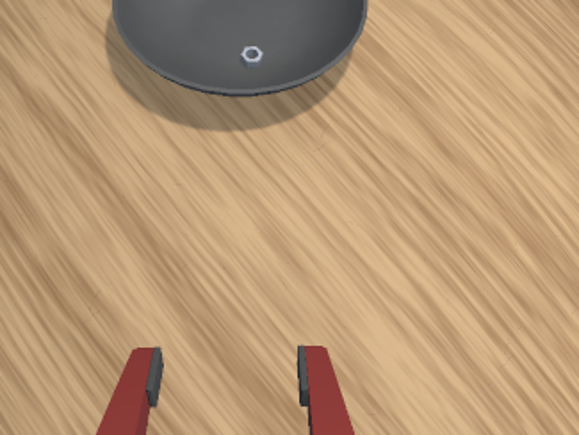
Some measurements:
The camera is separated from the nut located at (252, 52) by 0.386 m.
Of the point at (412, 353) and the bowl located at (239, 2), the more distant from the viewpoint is the bowl located at (239, 2).
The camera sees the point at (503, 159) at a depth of 0.385 m.
